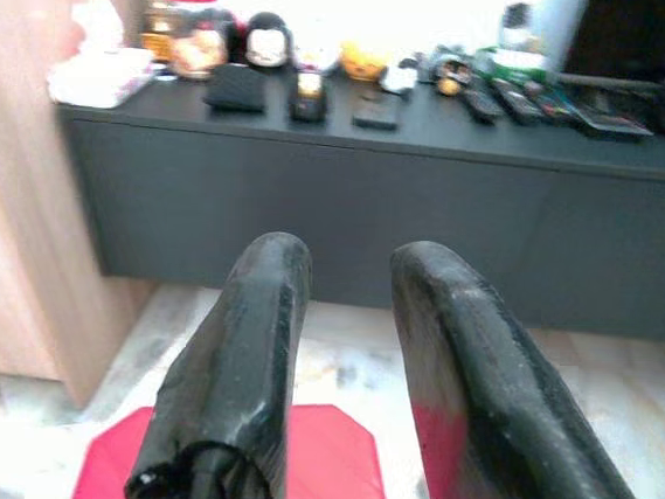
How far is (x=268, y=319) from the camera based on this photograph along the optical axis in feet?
0.211

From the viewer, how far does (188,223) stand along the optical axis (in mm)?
839

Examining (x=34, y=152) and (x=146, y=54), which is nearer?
(x=34, y=152)

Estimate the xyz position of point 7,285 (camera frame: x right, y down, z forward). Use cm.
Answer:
(-51.3, 5.7, 72.4)

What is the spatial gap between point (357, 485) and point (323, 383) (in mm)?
608

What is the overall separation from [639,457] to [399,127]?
79.9 centimetres

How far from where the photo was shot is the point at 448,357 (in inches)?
2.58

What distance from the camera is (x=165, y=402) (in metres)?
0.065

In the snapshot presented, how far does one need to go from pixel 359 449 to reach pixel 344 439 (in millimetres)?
16

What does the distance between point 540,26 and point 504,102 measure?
23.9cm

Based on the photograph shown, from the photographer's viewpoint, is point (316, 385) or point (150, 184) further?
point (316, 385)

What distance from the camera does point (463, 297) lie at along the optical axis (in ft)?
0.229

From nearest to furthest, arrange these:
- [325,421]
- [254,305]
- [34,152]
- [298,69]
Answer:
[254,305]
[325,421]
[34,152]
[298,69]

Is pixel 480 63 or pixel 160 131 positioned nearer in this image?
pixel 160 131

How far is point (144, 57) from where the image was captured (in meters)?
0.825

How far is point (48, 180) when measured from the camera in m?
0.742

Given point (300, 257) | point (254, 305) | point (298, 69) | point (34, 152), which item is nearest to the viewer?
point (254, 305)

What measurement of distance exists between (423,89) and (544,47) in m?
0.288

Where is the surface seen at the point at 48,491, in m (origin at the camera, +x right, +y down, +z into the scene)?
(-0.489, 0.416, 0.793)

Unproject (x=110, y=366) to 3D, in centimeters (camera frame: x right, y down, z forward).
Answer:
(-47.4, 24.9, 98.7)

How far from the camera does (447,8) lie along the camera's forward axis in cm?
98.2

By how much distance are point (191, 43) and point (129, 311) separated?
588 mm

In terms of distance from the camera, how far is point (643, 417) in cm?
102.0
